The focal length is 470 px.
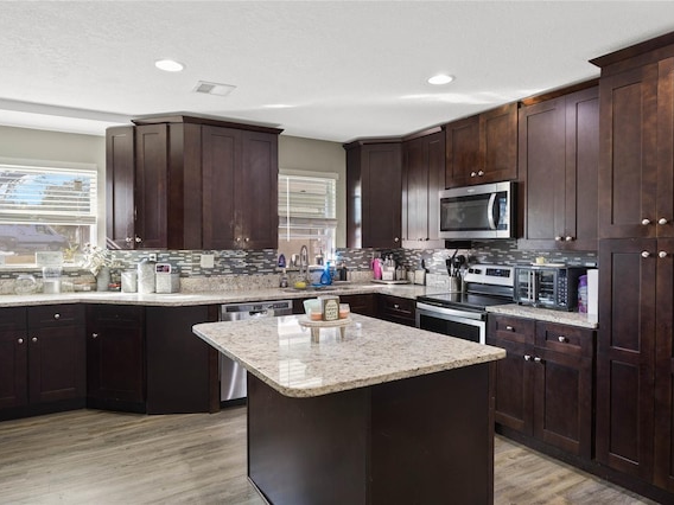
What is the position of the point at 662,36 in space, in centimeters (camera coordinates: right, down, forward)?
(168, -112, 234)

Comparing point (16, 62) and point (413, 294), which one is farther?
point (413, 294)

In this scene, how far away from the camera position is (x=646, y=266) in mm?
2420

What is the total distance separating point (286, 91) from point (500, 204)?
1809mm

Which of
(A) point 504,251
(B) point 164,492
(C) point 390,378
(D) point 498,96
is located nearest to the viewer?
(C) point 390,378

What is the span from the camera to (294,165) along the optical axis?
489 cm

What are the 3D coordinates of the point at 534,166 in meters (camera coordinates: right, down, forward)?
(1.43, -0.62, 3.31)

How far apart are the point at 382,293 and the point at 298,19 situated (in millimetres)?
2719

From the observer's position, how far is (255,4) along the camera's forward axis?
2122 millimetres

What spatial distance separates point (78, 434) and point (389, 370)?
2.81 m

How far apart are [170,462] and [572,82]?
11.7 feet

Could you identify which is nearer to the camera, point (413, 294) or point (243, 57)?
point (243, 57)

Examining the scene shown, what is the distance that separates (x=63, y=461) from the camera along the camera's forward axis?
9.69 ft

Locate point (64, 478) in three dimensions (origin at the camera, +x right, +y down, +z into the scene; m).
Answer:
(-1.57, 1.30, 2.74)

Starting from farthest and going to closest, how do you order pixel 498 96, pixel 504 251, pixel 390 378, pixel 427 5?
pixel 504 251, pixel 498 96, pixel 427 5, pixel 390 378

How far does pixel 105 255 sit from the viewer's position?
436 centimetres

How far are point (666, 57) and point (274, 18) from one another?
6.60 ft

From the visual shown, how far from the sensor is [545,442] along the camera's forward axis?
296 cm

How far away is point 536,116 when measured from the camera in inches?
130

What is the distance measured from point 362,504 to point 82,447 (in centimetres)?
237

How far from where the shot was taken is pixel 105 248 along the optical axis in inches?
174

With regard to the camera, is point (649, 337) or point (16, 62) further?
point (16, 62)

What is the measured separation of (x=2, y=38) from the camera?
99.3 inches
